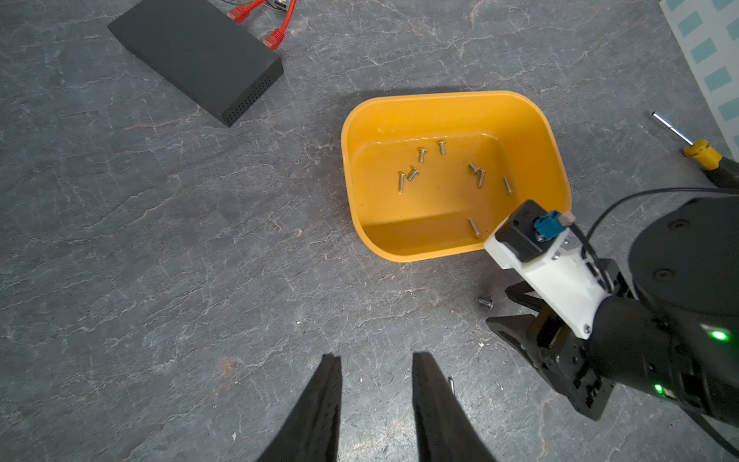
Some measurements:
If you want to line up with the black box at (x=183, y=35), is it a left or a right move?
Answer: left
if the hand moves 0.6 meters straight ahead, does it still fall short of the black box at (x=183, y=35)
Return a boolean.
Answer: false
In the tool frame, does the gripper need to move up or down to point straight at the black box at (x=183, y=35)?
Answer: up
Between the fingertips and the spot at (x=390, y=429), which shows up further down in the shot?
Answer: the spot at (x=390, y=429)
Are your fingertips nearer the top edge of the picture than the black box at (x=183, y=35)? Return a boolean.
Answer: false
